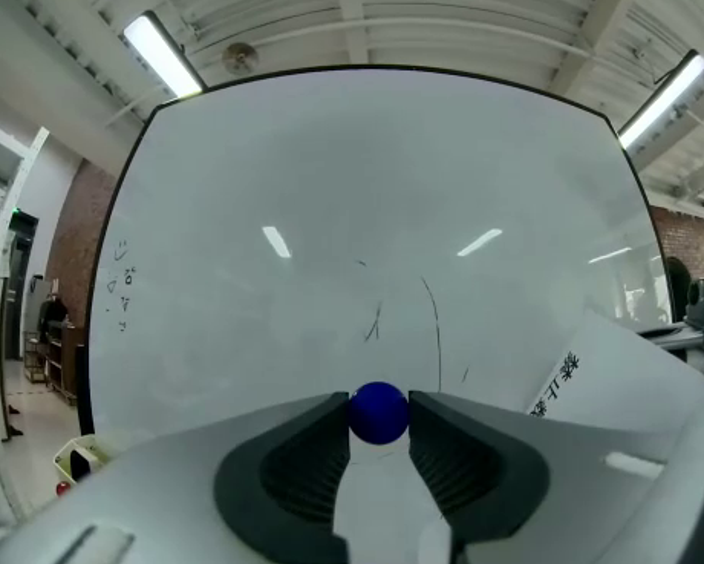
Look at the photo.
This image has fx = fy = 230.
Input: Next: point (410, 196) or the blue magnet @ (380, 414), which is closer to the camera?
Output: the blue magnet @ (380, 414)
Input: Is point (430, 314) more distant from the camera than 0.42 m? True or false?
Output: false
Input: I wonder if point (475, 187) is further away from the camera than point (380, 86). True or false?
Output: false
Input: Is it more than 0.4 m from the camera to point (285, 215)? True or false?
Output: false
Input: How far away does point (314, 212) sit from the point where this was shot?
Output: approx. 0.300 m
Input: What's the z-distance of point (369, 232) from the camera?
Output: approx. 0.289 m
